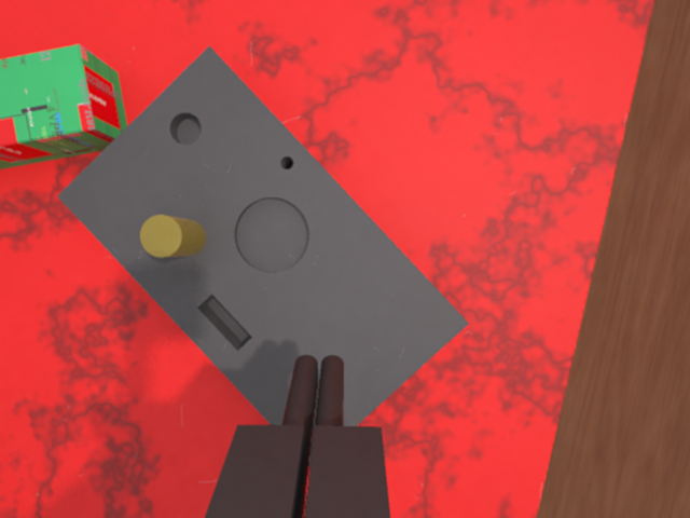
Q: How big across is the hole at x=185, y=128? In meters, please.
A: roughly 0.018m
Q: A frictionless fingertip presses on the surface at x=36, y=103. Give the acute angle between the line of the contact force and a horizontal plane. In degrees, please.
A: roughly 90°
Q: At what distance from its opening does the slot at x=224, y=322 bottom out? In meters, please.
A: roughly 0.013m
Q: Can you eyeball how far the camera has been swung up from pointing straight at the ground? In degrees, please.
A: roughly 2°
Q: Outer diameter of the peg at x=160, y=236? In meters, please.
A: roughly 0.020m
